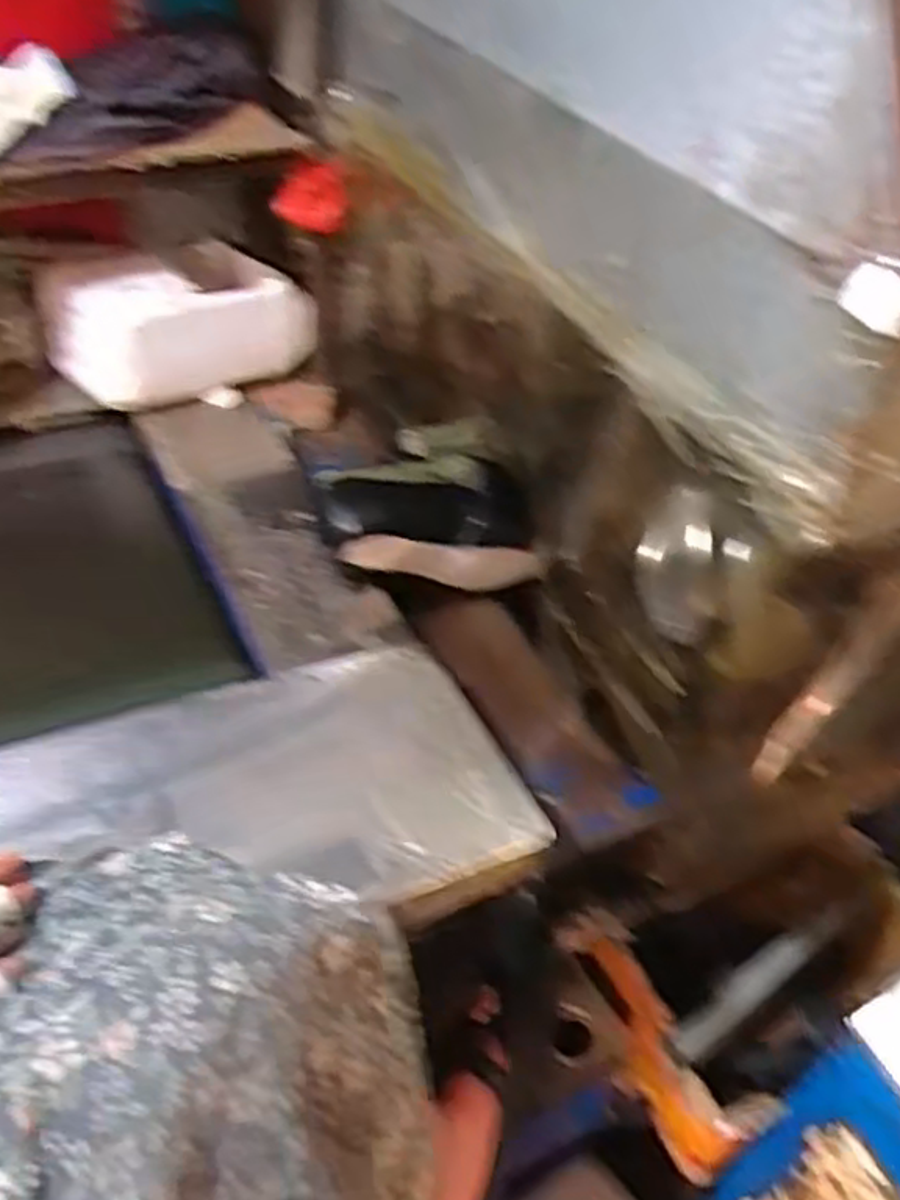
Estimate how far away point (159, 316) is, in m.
1.077
